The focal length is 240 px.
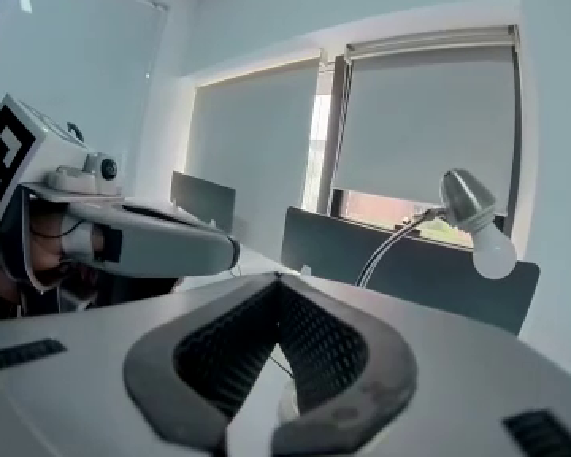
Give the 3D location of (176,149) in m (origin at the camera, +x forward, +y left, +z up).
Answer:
(1.892, 0.954, 0.643)

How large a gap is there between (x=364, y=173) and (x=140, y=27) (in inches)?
78.01

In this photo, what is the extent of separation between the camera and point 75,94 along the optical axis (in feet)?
3.893

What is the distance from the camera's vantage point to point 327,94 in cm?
106.7

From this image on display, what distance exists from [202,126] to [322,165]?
1143 mm

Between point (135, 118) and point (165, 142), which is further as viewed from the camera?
point (165, 142)

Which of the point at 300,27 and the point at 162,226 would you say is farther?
the point at 300,27

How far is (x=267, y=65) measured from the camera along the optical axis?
1.201 meters

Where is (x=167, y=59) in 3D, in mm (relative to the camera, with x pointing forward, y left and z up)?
(1510, 999, 1325)

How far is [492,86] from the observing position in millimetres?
599

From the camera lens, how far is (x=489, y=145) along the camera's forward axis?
664mm

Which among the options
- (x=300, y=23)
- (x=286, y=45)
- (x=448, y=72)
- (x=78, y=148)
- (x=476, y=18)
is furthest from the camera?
(x=286, y=45)

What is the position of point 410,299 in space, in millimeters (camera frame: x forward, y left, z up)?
(667, -353, -217)

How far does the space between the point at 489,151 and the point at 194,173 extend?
1878 millimetres

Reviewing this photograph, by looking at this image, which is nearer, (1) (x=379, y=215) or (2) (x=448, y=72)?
(2) (x=448, y=72)

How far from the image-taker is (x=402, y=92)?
0.817 metres

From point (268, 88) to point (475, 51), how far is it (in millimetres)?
1062

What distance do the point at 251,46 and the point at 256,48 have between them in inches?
1.97

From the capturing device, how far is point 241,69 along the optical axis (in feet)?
4.249

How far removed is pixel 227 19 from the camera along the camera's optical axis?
46.61 inches

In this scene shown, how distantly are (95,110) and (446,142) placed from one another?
85.13 inches

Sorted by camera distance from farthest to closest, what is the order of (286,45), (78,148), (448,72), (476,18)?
(286,45) > (448,72) > (476,18) > (78,148)

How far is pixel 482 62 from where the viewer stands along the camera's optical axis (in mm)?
592
